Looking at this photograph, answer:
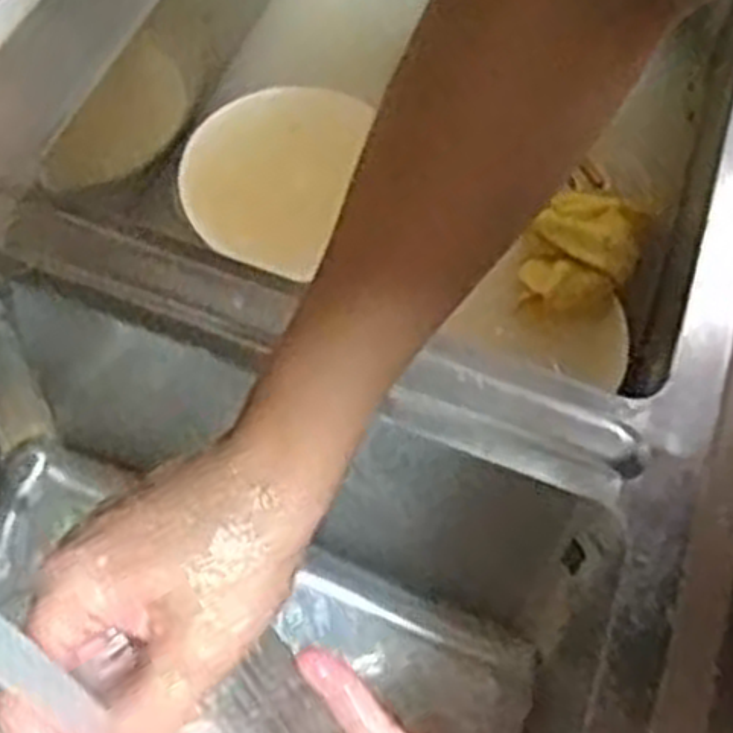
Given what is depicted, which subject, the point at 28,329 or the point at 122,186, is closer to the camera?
the point at 28,329

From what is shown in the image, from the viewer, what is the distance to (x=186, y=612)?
35.1cm

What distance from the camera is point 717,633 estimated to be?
466 millimetres

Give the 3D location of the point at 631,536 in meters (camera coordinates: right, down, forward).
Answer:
(0.104, 0.065, 0.485)

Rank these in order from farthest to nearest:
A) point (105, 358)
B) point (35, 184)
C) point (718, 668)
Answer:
point (105, 358)
point (35, 184)
point (718, 668)

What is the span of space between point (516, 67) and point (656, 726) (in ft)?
0.79

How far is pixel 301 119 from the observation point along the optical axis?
753mm

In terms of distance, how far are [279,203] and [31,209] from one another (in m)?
0.23

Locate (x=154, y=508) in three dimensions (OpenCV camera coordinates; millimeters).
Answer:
(-63, 41, 361)

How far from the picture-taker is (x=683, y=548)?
0.48 metres

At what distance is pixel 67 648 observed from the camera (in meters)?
0.35

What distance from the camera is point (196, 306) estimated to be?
1.700 ft

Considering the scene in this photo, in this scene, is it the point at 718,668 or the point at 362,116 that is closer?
the point at 718,668

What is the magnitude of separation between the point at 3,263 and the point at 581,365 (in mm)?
337

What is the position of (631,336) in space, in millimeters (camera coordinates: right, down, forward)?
(155, -19, 702)

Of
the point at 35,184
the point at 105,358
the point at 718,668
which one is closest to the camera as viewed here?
the point at 718,668

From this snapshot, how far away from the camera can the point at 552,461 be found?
0.50 m

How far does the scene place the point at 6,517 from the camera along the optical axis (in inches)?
25.48

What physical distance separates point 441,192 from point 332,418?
7.7 cm

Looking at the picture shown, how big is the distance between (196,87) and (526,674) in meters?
0.39

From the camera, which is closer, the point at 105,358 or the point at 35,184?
the point at 35,184

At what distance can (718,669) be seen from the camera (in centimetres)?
45.9

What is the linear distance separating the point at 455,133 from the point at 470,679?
1.142 ft
